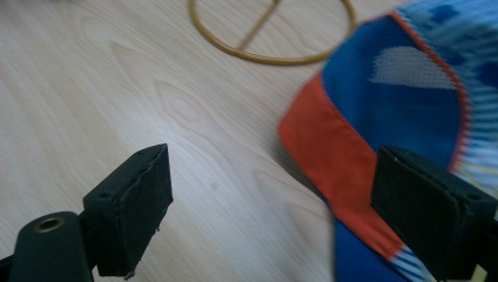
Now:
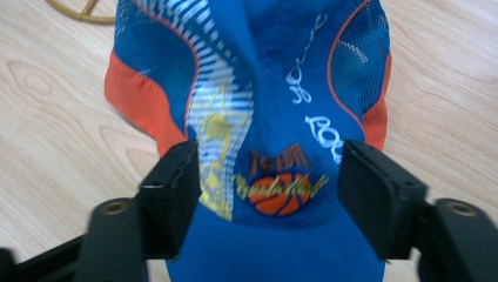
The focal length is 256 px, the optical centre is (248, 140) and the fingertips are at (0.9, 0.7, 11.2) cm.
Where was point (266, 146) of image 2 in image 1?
out of view
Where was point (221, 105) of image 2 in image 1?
out of view
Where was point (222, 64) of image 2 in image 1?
out of view
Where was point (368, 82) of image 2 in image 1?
out of view
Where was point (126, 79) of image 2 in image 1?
[322, 120]
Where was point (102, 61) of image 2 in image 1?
[257, 99]
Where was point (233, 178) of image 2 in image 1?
out of view
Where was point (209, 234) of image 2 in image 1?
out of view
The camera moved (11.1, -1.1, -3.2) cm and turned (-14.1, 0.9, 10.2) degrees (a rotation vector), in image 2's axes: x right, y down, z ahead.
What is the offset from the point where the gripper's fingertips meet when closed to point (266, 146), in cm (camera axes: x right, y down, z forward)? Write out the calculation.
Match in image 1: out of view, so can't triangulate
Estimated depth ≈ 11.8 cm
Right of the camera = (x - centre x) * depth / focal length = (266 - 248) * 11.8 / 256 = 0.8 cm
Down from the camera = (y - centre y) * depth / focal length = (146 - 140) * 11.8 / 256 = 0.3 cm
Offset = (right, down, depth) - fingertips = (0.8, 0.3, 11.8) - (0.9, 0.7, 11.2) = (-0.1, -0.4, 0.6) cm
Between the fingers? maybe
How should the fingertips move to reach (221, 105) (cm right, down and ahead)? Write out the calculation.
Match in image 1: out of view, so can't triangulate
Estimated depth ≈ 12.1 cm
Right of the camera = (x - centre x) * depth / focal length = (221 - 248) * 12.1 / 256 = -1.3 cm
Down from the camera = (y - centre y) * depth / focal length = (105 - 140) * 12.1 / 256 = -1.7 cm
Offset = (right, down, depth) - fingertips = (-1.3, -1.7, 12.1) - (0.9, 0.7, 11.2) = (-2.2, -2.4, 0.9) cm
Between the fingers? no
